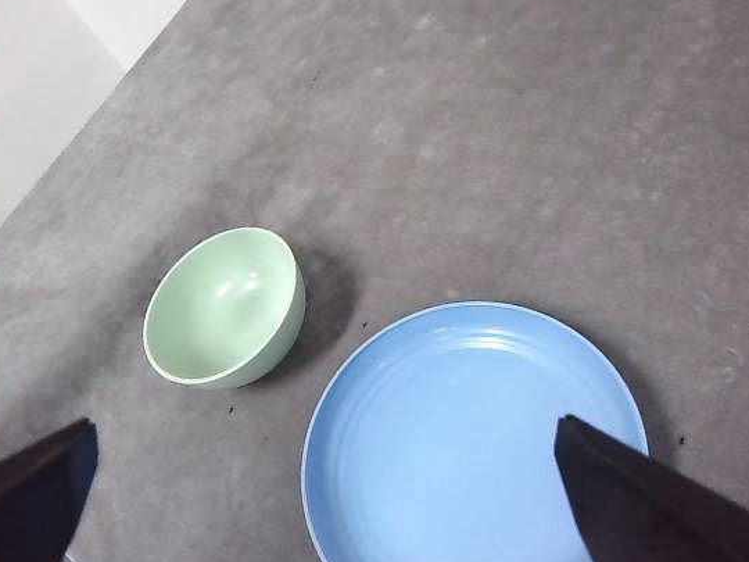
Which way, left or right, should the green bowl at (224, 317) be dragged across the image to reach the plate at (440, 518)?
Right.
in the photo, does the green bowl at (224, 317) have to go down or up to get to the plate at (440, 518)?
Down.
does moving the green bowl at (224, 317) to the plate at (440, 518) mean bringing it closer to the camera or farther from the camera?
Closer.
